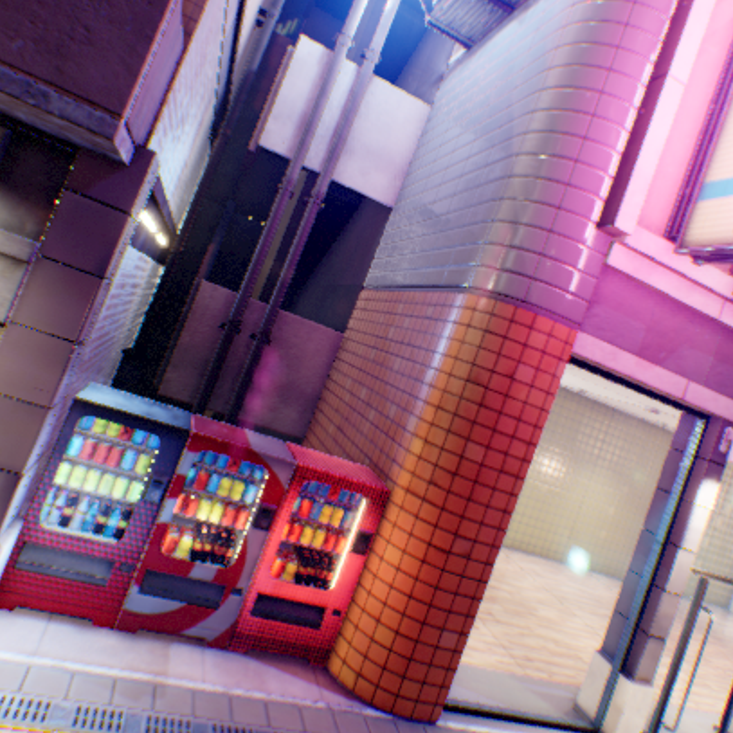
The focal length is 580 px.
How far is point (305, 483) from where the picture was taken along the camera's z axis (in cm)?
646

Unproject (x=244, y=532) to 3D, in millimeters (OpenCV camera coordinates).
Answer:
(-1301, 1756, 6422)

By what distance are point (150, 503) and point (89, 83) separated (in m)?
3.83

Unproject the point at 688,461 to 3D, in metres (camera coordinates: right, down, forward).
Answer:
(4.14, 1.20, 7.31)

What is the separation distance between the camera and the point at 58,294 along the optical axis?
16.0 feet

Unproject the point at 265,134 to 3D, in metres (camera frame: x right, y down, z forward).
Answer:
(-1.74, -4.07, 9.84)

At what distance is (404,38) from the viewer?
1354 centimetres

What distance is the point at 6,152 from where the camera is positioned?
4775 mm

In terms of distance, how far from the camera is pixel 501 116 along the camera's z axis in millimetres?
7290

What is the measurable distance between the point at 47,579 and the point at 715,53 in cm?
909

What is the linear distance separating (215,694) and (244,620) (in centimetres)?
80

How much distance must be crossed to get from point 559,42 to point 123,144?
202 inches

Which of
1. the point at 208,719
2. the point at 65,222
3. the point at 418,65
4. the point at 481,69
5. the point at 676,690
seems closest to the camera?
the point at 65,222

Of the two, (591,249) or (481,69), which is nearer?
(591,249)

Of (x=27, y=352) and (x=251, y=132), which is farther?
(x=251, y=132)

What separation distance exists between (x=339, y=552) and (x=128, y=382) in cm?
639

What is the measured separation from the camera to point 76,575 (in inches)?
229

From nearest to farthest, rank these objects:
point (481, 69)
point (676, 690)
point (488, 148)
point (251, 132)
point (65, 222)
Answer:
point (65, 222)
point (488, 148)
point (481, 69)
point (676, 690)
point (251, 132)

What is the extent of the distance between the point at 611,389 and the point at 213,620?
26.0ft

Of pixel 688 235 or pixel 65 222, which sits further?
pixel 688 235

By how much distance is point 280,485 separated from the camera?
622 cm

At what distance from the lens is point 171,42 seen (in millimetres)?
4495

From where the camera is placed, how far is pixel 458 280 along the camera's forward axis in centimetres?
682
